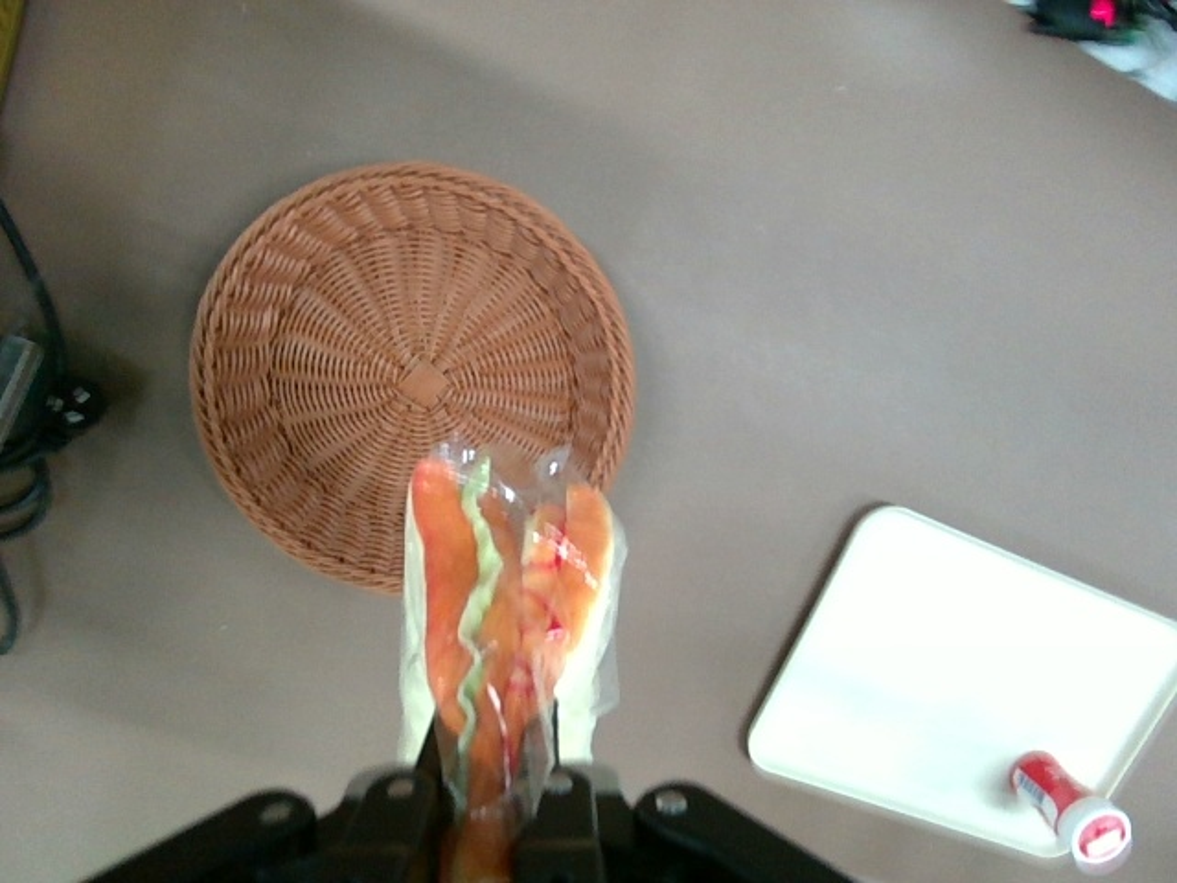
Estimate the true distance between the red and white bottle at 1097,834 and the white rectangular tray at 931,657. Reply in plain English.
I'd say 19.8 centimeters.
